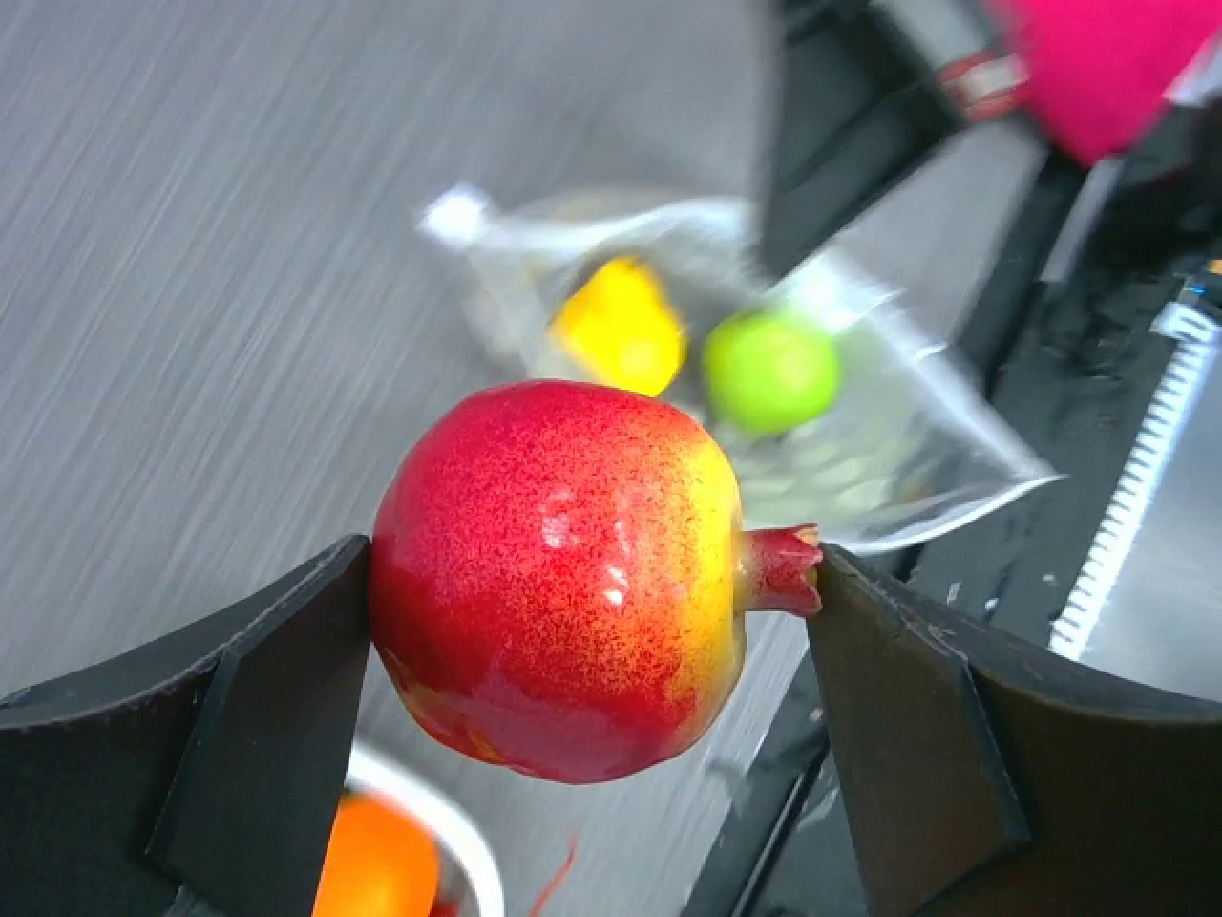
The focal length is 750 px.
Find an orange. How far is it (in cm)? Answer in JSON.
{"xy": [379, 870], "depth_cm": 33.5}
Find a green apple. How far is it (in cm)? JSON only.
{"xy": [770, 363], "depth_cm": 40.4}
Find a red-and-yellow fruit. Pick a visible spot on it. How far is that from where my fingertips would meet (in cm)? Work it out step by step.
Where the fingertips would meet: pixel (595, 554), depth ~ 14.9 cm
Red-and-yellow fruit: pixel (566, 577), depth ~ 11.7 cm
Forward = object depth - fingertip depth = 11.7 - 14.9 = -3.2 cm
Right of the fingertips ~ -0.4 cm
Down from the fingertips ~ 0.0 cm
Total distance = sqrt(forward**2 + right**2 + down**2) = sqrt((-3.2)**2 + (-0.4)**2 + 0.0**2) = 3.2 cm
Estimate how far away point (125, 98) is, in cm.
47.1
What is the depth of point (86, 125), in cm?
46.7
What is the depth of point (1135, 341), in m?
0.509
